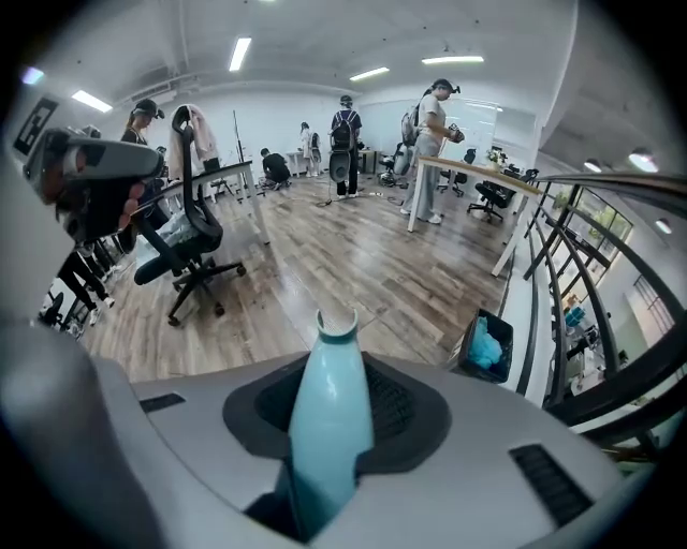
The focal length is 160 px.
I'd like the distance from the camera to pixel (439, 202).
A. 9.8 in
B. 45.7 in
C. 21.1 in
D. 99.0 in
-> D
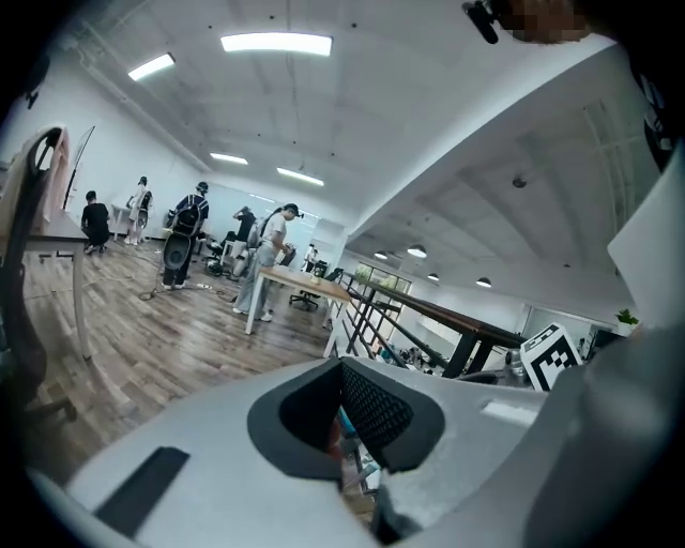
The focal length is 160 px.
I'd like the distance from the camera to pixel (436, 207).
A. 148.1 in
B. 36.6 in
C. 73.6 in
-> A
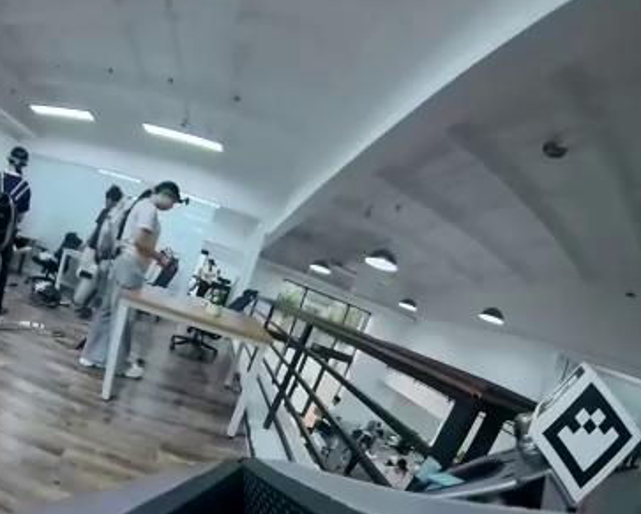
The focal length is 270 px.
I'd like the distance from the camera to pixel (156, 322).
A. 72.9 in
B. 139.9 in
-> B
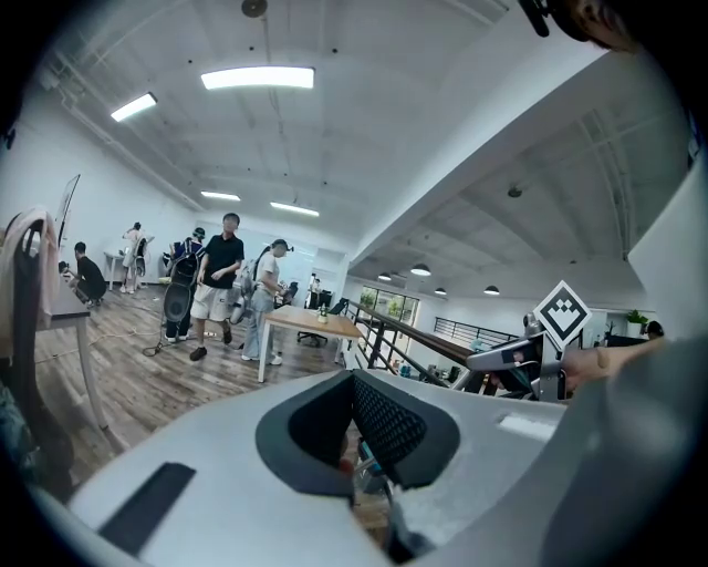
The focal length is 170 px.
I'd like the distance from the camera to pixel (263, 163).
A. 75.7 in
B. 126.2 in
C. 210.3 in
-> B
